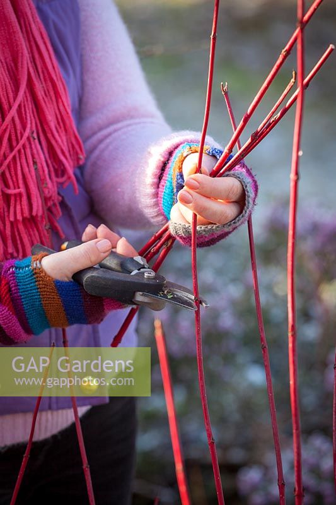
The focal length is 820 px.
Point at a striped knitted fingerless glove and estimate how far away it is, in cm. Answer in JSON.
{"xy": [176, 183], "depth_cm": 89.6}
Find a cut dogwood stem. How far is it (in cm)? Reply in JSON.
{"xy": [275, 118], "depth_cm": 73.6}
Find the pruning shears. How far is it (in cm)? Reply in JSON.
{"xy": [128, 281], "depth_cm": 79.3}
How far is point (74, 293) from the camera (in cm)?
83.1
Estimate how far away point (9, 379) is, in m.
0.932
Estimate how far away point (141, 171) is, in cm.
99.3
